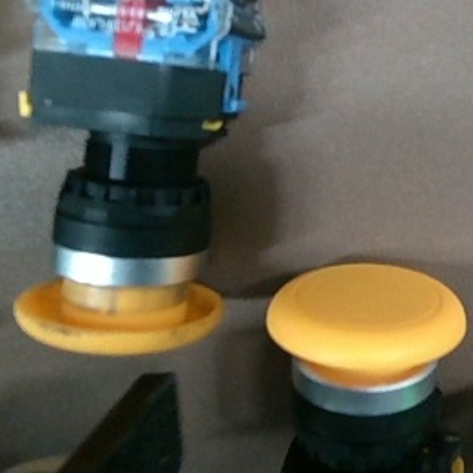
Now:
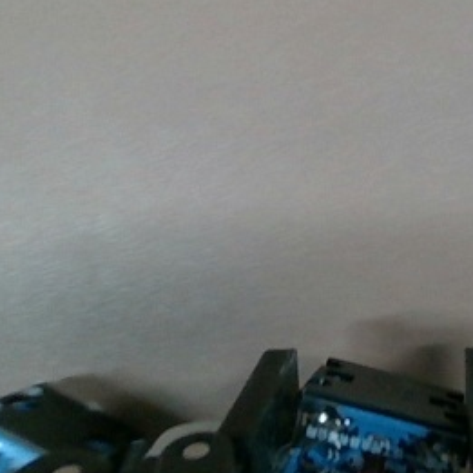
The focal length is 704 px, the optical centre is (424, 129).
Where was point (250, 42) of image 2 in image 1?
out of view
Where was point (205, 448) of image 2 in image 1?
on the gripper
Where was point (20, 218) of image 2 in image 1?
out of view
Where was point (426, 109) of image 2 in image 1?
out of view
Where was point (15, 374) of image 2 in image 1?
out of view
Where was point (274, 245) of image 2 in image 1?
out of view
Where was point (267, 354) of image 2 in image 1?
on the gripper
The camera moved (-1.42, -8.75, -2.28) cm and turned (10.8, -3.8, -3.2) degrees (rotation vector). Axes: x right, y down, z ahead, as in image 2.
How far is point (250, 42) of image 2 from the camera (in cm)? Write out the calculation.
Same point in image 1: out of view, so can't triangulate
Depth by eye ≈ 18.9 cm
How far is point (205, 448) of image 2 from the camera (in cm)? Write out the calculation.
Same point in image 1: it moves with the camera, so can't triangulate
Depth by eye ≈ 11.5 cm
